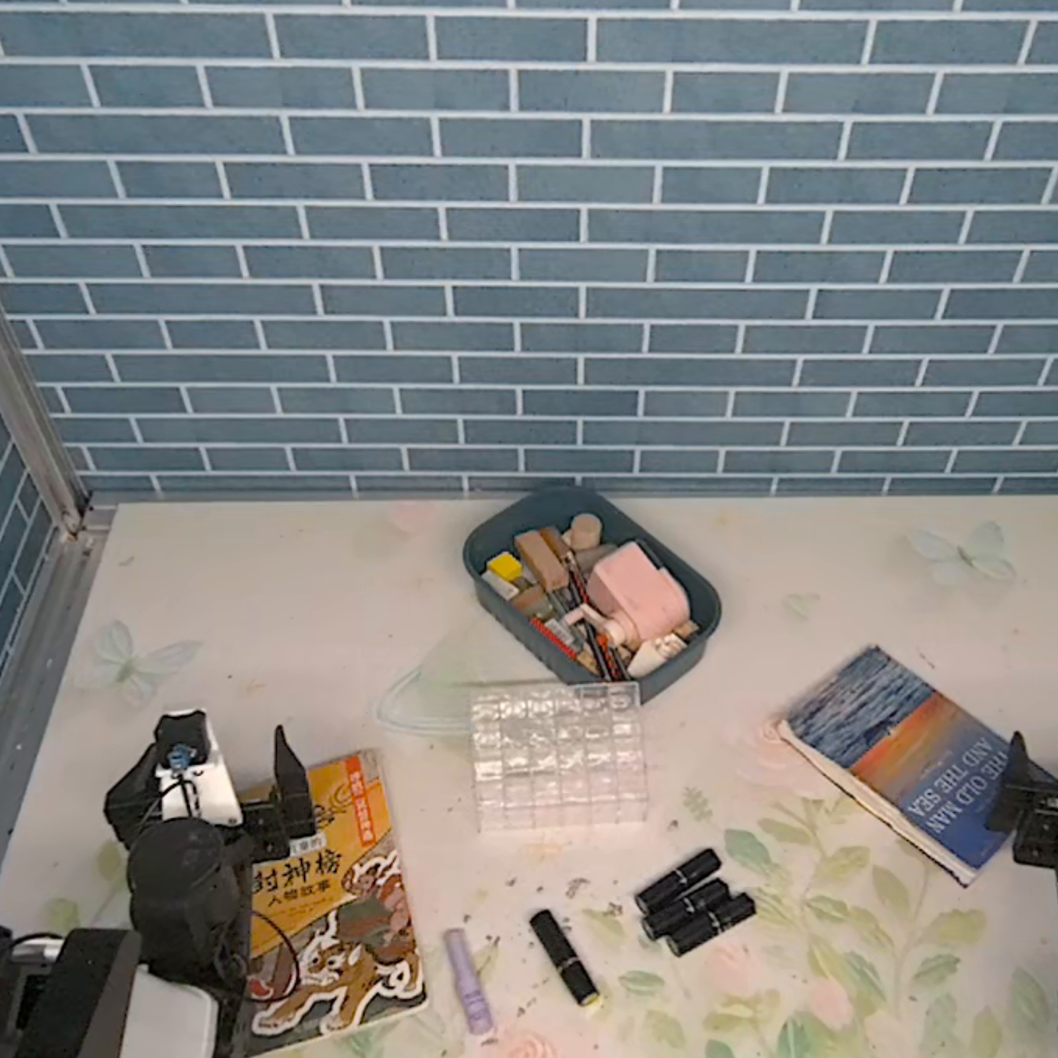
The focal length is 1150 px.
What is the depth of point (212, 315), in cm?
109.3
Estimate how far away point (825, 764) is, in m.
1.02
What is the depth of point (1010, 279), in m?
1.07
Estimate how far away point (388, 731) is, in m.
1.05
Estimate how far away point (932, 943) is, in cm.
92.7
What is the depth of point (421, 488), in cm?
127.2
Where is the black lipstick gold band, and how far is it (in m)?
(580, 980), 0.891 m
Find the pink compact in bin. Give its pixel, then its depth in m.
(627, 585), 1.068 m
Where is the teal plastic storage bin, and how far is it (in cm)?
(577, 578), 111.9 cm
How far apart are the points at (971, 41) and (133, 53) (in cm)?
65.7
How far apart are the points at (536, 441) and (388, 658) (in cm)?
28.8
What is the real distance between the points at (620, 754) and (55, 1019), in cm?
59.1
